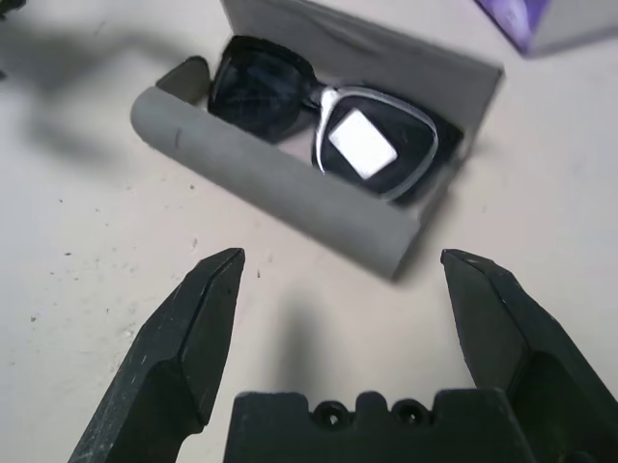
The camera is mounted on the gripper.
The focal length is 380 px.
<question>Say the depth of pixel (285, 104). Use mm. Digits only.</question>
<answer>197</answer>
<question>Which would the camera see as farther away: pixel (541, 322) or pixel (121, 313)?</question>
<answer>pixel (121, 313)</answer>
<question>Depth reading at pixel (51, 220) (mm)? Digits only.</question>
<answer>185</answer>
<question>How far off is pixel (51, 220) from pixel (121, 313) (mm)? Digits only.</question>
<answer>66</answer>
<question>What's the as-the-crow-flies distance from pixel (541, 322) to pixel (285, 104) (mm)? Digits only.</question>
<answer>156</answer>
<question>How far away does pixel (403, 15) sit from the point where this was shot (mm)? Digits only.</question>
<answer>251</answer>
